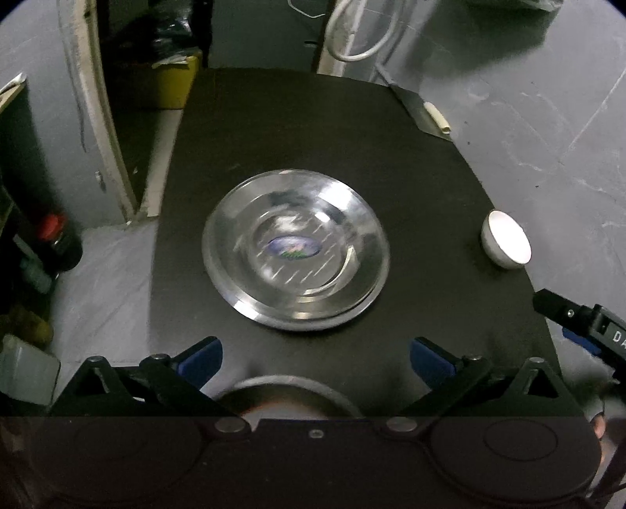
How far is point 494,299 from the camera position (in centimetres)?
31.0

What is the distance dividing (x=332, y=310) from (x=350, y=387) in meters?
0.068

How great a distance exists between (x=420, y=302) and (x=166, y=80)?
5.552 ft

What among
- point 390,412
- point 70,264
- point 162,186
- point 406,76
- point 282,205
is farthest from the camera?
point 162,186

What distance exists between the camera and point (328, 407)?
170 millimetres

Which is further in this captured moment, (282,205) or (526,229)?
(526,229)

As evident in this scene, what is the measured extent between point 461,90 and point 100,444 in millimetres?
616

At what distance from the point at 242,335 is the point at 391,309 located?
5.48 inches

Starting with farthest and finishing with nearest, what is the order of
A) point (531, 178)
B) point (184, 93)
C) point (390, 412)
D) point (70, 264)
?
point (184, 93)
point (70, 264)
point (531, 178)
point (390, 412)

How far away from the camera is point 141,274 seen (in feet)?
3.115

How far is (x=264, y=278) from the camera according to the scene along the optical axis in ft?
0.805

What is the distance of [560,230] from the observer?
29.3 centimetres

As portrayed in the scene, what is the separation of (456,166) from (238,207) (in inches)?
14.52

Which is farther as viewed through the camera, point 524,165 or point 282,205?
point 524,165

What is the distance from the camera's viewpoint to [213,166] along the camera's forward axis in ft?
1.010

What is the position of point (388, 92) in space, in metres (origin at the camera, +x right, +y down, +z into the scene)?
(0.147, -0.367, 0.512)

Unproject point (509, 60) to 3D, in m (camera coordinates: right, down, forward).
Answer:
(0.309, -0.335, 0.300)

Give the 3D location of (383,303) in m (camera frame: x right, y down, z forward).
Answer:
(0.063, 0.032, 0.272)

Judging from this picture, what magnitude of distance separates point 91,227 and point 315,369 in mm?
1254

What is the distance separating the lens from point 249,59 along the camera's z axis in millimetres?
896

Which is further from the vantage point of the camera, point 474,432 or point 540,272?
point 540,272

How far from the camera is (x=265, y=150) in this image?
339mm

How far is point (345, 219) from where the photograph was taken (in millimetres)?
288
